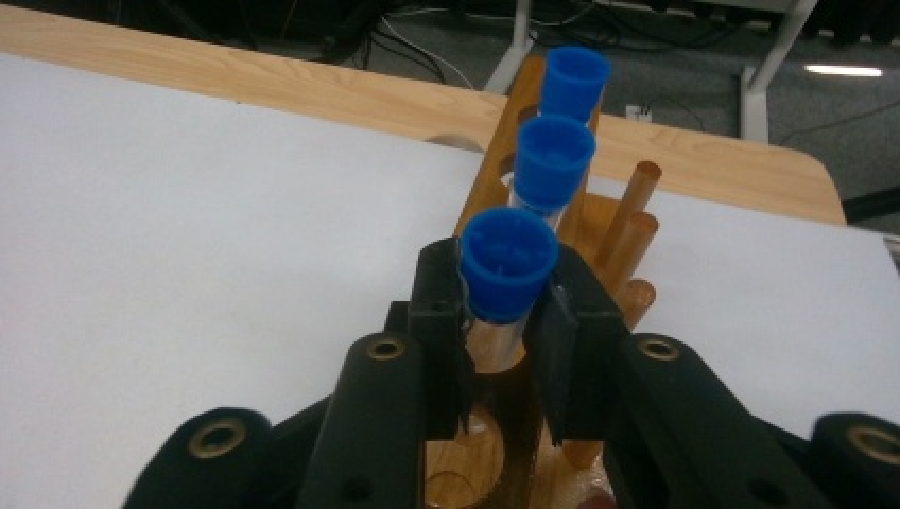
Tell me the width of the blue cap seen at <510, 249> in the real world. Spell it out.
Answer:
sixteen millimetres
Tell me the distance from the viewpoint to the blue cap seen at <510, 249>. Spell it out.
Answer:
eighty-four millimetres
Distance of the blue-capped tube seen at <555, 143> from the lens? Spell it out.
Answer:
eighty-two millimetres
